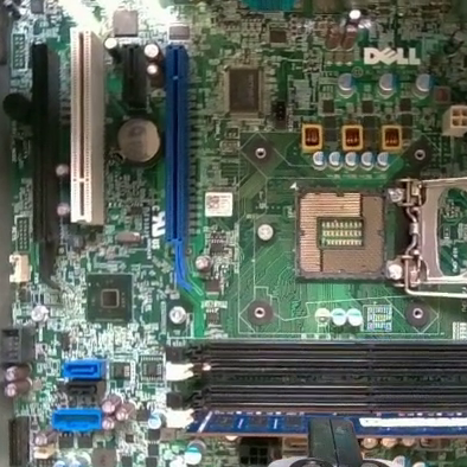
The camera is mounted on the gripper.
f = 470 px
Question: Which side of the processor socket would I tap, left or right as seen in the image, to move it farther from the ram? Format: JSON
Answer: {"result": "right"}

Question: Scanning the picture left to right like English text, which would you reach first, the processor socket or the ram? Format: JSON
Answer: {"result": "the processor socket"}

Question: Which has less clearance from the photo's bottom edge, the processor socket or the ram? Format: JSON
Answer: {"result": "the ram"}

